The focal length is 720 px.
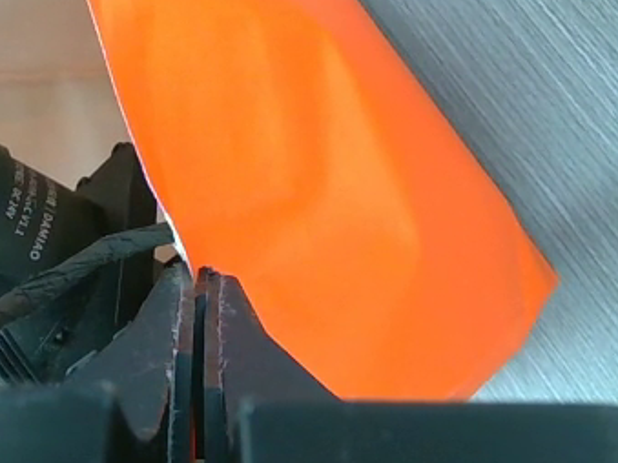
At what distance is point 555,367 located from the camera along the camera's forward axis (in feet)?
1.209

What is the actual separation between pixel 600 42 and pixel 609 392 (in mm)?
169

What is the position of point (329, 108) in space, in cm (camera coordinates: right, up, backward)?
(0.5, 3.5, -20.7)

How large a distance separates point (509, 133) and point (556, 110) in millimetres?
25

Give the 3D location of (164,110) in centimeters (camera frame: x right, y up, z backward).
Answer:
(-3.3, 2.8, -15.9)

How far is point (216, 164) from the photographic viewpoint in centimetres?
16.8

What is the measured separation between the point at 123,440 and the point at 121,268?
149 millimetres

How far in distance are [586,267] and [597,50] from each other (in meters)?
0.106

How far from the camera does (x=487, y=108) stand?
0.377 meters

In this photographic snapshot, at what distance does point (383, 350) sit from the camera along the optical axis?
0.638ft

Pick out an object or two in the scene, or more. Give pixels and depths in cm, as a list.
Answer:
- orange bag (325, 150): 20.0 cm

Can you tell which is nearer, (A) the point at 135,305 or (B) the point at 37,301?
(B) the point at 37,301

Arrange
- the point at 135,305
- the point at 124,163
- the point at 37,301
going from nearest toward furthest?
the point at 37,301 < the point at 135,305 < the point at 124,163

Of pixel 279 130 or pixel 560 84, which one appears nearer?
pixel 279 130

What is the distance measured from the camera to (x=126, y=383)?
8.5cm

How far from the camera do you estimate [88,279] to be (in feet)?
0.605

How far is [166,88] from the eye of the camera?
16.1cm

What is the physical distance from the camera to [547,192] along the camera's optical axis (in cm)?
36.9
